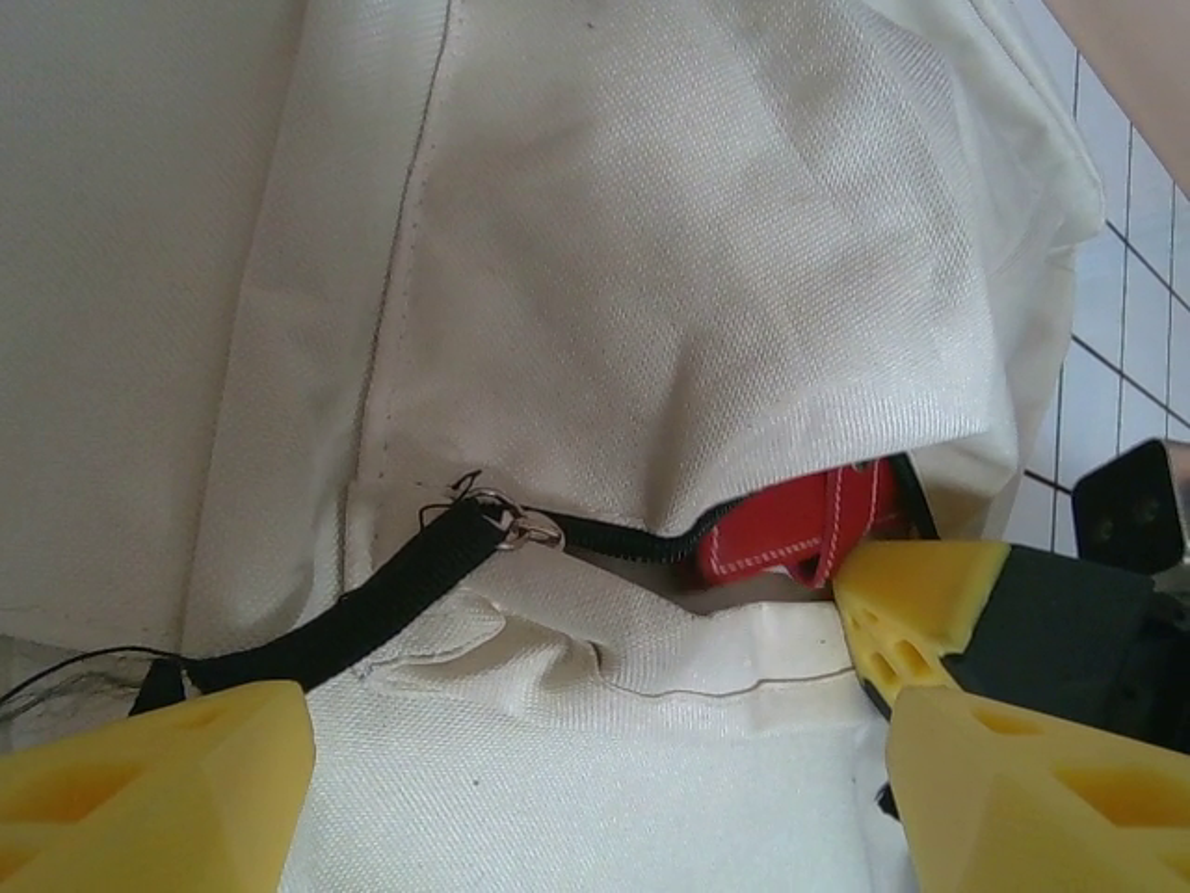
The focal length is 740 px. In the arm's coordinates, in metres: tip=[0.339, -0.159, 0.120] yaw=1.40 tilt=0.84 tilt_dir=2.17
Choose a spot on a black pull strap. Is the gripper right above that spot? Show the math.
Black pull strap: at (460, 540)
Going straight down, the gripper lands at: (441, 663)
Gap right in the picture ~ -0.005 m (as if seen from straight overhead; perspective puts the point's pixel right of the landing spot)
Gap up in the picture ~ 0.022 m
Picture right, in the arm's axes = (cos(yaw), sin(yaw)) = (cos(1.40), sin(1.40)) = (0.170, 0.985)
Picture up, in the arm's axes = (-sin(yaw), cos(yaw)) = (-0.985, 0.170)
Move = gap right * picture right + gap up * picture up = -0.005 * (0.170, 0.985) + 0.022 * (-0.985, 0.170) = (-0.023, -0.001) m
Target = tip + move = (0.339, -0.159) + (-0.023, -0.001) = (0.316, -0.160) m
Distance to move = sqrt((-0.023)**2 + (-0.001)**2) = 0.023 m
Lined up (within 0.02 m)? 0.023 >= 0.02, so no
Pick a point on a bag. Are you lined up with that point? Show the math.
Bag: at (642, 261)
Going straight down, the gripper lands at: (441, 663)
Gap right in the picture ~ 0.028 m
Gap up in the picture ~ 0.072 m
Picture right, in the arm's axes = (cos(yaw), sin(yaw)) = (cos(1.40), sin(1.40)) = (0.170, 0.985)
Picture up, in the arm's axes = (-sin(yaw), cos(yaw)) = (-0.985, 0.170)
Move = gap right * picture right + gap up * picture up = 0.028 * (0.170, 0.985) + 0.072 * (-0.985, 0.170) = (-0.066, 0.040) m
Target = tip + move = (0.339, -0.159) + (-0.066, 0.040) = (0.273, -0.119) m
Distance to move = sqrt((-0.066)**2 + 0.040**2) = 0.077 m
Lined up (within 0.02 m)? 0.077 >= 0.02, so no
